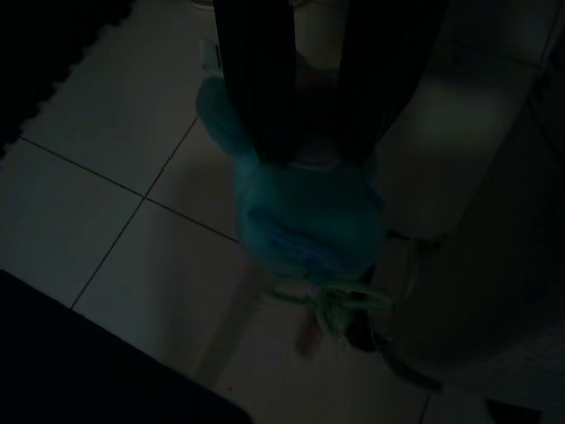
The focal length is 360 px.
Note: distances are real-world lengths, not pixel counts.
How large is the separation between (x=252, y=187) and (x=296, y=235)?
0.056 feet

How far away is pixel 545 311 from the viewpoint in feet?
0.221

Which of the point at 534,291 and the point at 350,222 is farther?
the point at 350,222

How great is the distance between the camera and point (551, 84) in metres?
0.060

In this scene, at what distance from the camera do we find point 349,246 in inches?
3.85

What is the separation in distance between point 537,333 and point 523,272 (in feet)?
0.046

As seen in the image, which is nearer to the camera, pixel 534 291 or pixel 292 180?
pixel 534 291

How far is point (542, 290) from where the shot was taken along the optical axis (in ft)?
0.216

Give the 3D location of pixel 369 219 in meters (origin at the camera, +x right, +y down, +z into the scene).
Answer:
(0.023, 0.003, 0.097)

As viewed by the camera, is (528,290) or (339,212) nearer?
(528,290)

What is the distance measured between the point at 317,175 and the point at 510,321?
0.172 feet

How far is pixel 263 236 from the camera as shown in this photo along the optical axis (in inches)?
3.79

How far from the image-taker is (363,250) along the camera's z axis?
100mm

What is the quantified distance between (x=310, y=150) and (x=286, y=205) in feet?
0.051

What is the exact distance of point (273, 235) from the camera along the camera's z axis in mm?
95

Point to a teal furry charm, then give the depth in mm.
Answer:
[305,213], 93 mm

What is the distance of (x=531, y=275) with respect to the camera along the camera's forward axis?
0.066 m

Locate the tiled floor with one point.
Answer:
(106, 230)

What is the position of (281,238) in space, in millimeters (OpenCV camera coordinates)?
(0, 8, 95)
